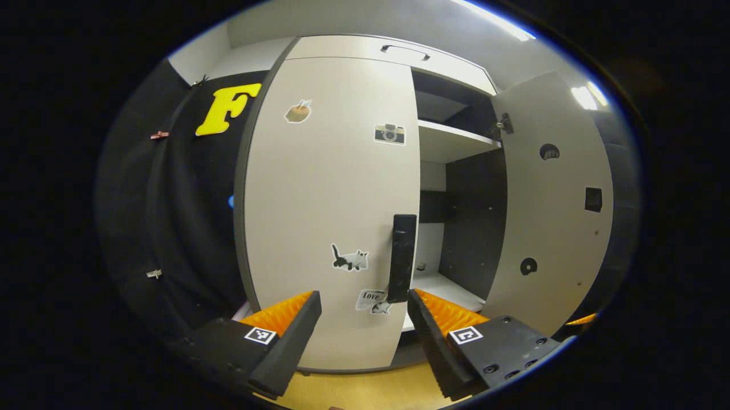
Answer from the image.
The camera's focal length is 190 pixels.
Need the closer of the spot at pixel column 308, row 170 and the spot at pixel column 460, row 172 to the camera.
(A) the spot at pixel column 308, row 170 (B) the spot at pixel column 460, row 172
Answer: A
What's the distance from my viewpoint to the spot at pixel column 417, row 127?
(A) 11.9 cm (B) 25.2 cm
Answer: B
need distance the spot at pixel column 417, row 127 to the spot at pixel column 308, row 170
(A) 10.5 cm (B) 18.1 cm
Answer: B
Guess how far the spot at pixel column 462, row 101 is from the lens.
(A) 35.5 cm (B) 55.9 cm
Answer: A
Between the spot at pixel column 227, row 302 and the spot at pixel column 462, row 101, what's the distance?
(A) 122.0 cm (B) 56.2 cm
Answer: A
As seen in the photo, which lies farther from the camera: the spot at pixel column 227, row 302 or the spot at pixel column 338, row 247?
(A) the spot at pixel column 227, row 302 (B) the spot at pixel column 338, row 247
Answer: A
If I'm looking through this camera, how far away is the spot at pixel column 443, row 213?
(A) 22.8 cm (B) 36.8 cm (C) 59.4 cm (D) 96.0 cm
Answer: C
